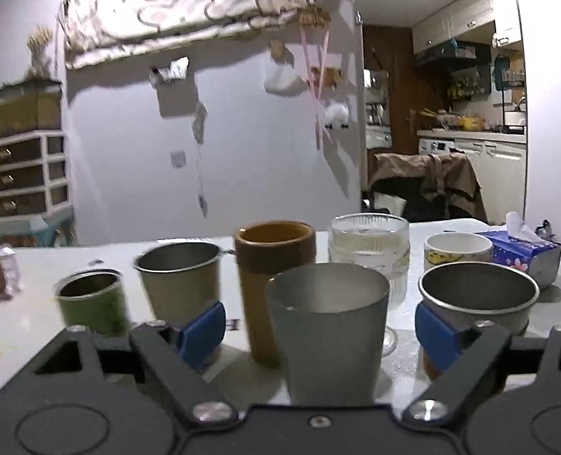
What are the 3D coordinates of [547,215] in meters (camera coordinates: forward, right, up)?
(1.572, 1.393, 0.054)

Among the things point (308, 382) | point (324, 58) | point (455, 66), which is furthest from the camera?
point (455, 66)

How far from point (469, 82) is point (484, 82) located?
241mm

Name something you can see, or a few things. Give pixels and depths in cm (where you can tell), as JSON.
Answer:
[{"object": "metal bowl-cup", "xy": [479, 297], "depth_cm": 25.0}, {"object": "white mug", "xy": [457, 250], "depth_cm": 30.1}, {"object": "grey metal cup", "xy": [328, 332], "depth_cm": 20.2}, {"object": "tissue pack", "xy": [521, 252], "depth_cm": 38.2}, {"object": "glass", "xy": [368, 248]}]

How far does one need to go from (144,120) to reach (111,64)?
27.7cm

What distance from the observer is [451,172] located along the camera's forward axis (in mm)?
1314

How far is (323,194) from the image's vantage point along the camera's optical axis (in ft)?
4.47

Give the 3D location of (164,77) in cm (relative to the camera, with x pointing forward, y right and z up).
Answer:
(121.6, -43.4, 53.4)

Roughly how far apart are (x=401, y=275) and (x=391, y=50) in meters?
3.54

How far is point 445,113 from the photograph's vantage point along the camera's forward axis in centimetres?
323.7

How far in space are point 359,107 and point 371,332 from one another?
1.22 m

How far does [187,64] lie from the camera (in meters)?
1.23

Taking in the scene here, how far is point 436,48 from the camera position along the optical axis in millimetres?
2713

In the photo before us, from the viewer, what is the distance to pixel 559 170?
4.739ft

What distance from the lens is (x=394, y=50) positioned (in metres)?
3.21

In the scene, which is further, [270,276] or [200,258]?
[200,258]

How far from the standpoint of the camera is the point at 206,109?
1280mm

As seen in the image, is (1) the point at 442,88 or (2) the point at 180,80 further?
(1) the point at 442,88
